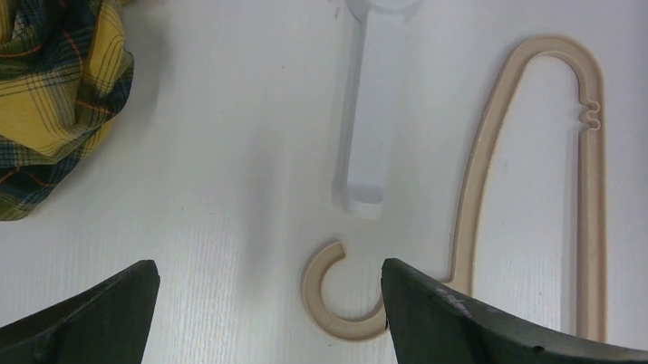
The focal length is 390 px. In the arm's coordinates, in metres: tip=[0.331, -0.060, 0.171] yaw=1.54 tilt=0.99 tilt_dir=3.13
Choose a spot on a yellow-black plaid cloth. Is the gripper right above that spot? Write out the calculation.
Yellow-black plaid cloth: pixel (6, 70)
Spot straight below the gripper: (275, 263)
Offset right in the picture ~ -0.149 m
Offset up in the picture ~ 0.110 m
Picture right, in the arm's axes = (cos(yaw), sin(yaw)) = (cos(1.54), sin(1.54)) = (0.031, 1.000)
Picture up, in the arm's axes = (-sin(yaw), cos(yaw)) = (-1.000, 0.031)
Move = offset right * picture right + offset up * picture up = -0.149 * (0.031, 1.000) + 0.110 * (-1.000, 0.031) = (-0.115, -0.146) m
Target = tip + move = (0.331, -0.060) + (-0.115, -0.146) = (0.216, -0.206) m
Length of the move = sqrt((-0.115)**2 + (-0.146)**2) = 0.186 m
Lined up (within 0.02 m)? 0.186 >= 0.02, so no
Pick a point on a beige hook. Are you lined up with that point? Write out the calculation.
Beige hook: pixel (559, 47)
Spot straight below the gripper: (275, 263)
Offset right in the picture ~ 0.232 m
Offset up in the picture ~ 0.174 m
Picture right, in the arm's axes = (cos(yaw), sin(yaw)) = (cos(1.54), sin(1.54)) = (0.031, 1.000)
Picture up, in the arm's axes = (-sin(yaw), cos(yaw)) = (-1.000, 0.031)
Move = offset right * picture right + offset up * picture up = 0.232 * (0.031, 1.000) + 0.174 * (-1.000, 0.031) = (-0.167, 0.237) m
Target = tip + move = (0.331, -0.060) + (-0.167, 0.237) = (0.164, 0.177) m
Length of the move = sqrt((-0.167)**2 + 0.237**2) = 0.290 m
Lined up (within 0.02 m)? 0.290 >= 0.02, so no
